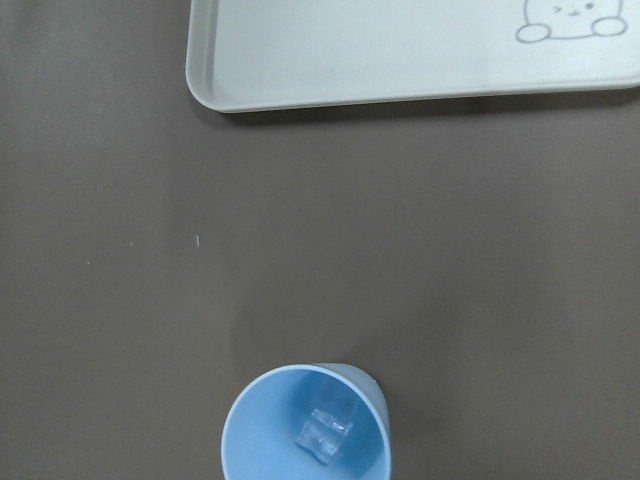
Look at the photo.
Not the pixel distance, the real one: how far is the point at (48, 94) from the point at (607, 20), in millimeters? 398 millimetres.
Tell me the distance from the camera to the point at (570, 45). [millimeters] 273 millimetres.
is the point at (48, 94) further away than 520 millimetres from cam
(yes/no) No.
does the point at (570, 176) sit closer to the lens than the point at (172, 263) does
(yes/no) Yes.
Can you tell how far the point at (578, 34) is from the camera, in millimeters? 272 millimetres.
What is the distance between the camera and the point at (607, 20), in millimeters? 269 millimetres.
